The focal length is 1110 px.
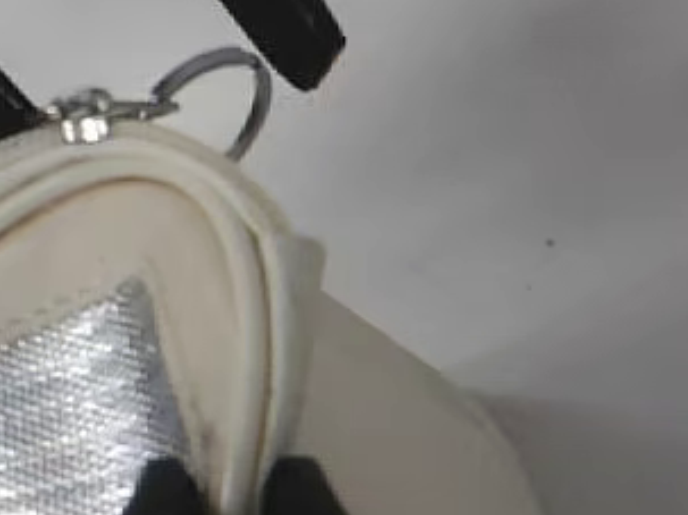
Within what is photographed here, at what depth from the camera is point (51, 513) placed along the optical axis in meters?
0.129

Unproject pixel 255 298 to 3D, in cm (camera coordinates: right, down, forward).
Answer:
(-1.0, 0.5, 12.6)

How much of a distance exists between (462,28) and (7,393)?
8.81 inches

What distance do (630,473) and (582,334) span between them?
3.7 centimetres

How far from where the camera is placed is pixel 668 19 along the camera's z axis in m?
0.307

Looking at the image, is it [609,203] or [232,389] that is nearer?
[232,389]

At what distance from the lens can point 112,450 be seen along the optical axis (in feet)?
0.421

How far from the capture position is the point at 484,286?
302mm

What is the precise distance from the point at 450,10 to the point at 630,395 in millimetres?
126

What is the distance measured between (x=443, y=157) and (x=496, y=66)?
2.9 centimetres

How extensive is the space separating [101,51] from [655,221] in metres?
0.196

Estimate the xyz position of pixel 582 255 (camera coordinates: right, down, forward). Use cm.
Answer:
(6.1, 0.0, 29.5)

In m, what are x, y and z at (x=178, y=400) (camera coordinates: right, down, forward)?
(-0.019, 0.016, 0.126)

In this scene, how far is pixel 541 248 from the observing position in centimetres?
30.0

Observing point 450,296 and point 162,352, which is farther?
point 450,296

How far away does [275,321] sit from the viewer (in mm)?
125

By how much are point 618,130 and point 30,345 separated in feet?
0.665

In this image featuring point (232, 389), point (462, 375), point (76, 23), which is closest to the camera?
point (232, 389)

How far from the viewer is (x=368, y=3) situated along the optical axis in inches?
13.62

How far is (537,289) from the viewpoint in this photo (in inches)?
11.67

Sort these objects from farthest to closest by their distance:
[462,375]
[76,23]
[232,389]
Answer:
[76,23]
[462,375]
[232,389]

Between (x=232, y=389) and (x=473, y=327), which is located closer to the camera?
(x=232, y=389)

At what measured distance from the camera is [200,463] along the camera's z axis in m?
0.120
